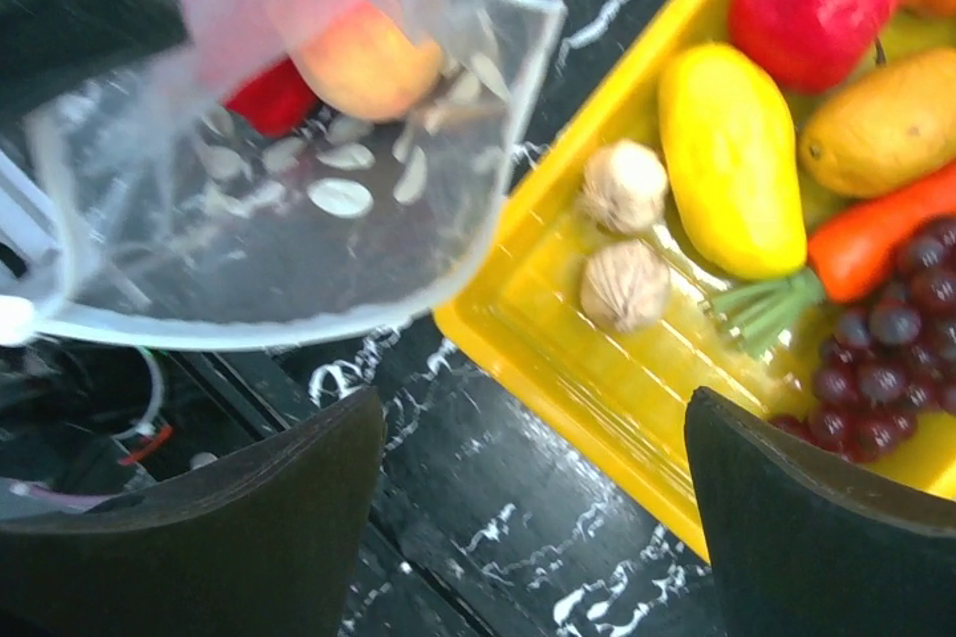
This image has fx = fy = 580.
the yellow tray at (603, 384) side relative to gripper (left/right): Right
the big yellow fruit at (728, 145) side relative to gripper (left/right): Right
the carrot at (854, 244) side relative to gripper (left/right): Right
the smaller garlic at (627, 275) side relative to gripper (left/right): Right
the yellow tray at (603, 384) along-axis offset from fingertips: 10.7 cm
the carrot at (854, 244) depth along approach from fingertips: 12.7 cm
